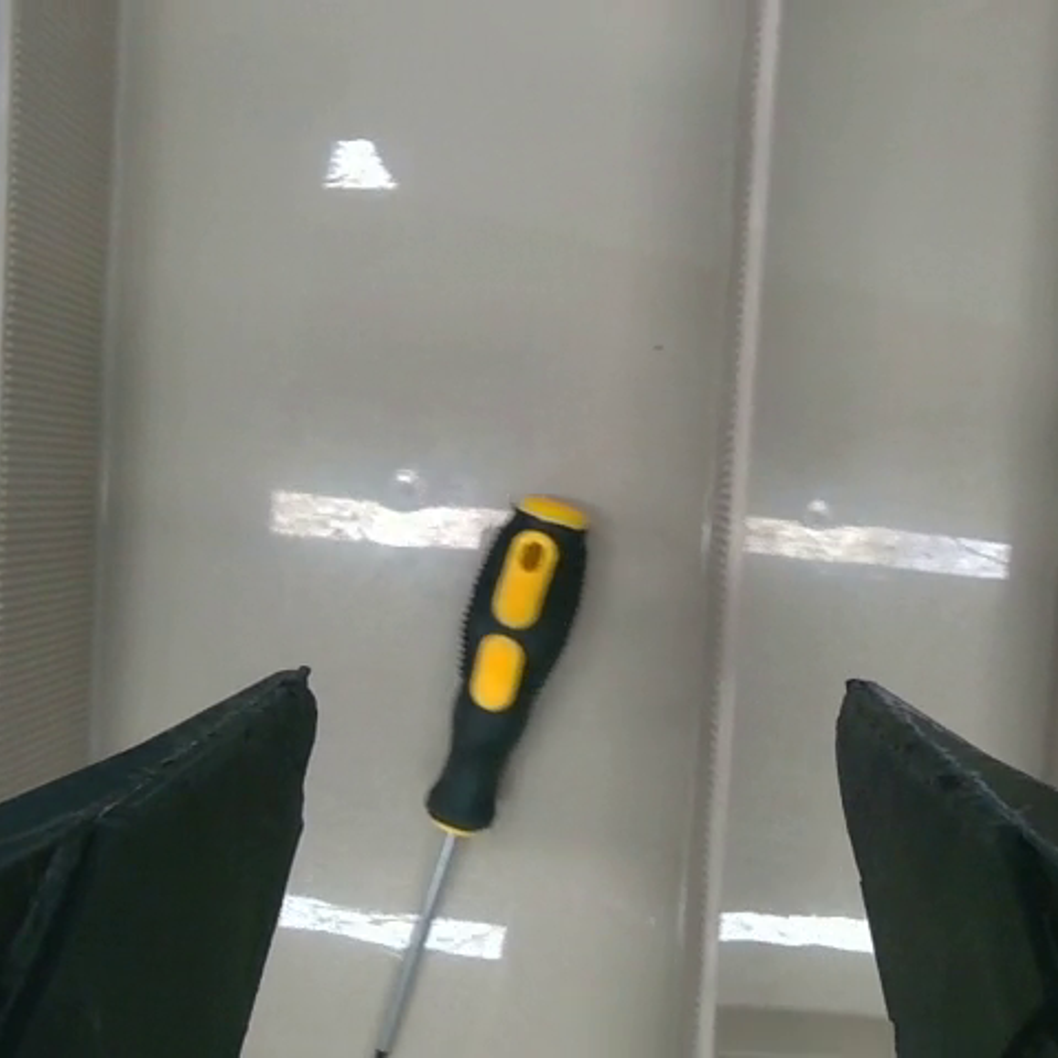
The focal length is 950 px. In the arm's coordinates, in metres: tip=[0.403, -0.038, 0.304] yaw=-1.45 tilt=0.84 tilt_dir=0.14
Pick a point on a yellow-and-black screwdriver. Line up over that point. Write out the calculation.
Yellow-and-black screwdriver: at (525, 600)
Where the gripper would land: (600, 631)
Gap right in the image ≈ -0.017 m
Gap up in the image ≈ 0.009 m
Image right, in the arm's axes = (cos(yaw), sin(yaw)) = (cos(-1.45), sin(-1.45)) = (0.121, -0.993)
Image up, in the arm's axes = (-sin(yaw), cos(yaw)) = (0.993, 0.121)
Move = gap right × image right + gap up × image up = -0.017 × (0.121, -0.993) + 0.009 × (0.993, 0.121) = (0.007, 0.018) m
Goal = tip + move = (0.403, -0.038) + (0.007, 0.018) = (0.410, -0.020) m
Distance to move = √(0.007² + 0.018²) = 0.019 m
Lined up before moving (within 0.02 m)? 0.019 < 0.02, so yes
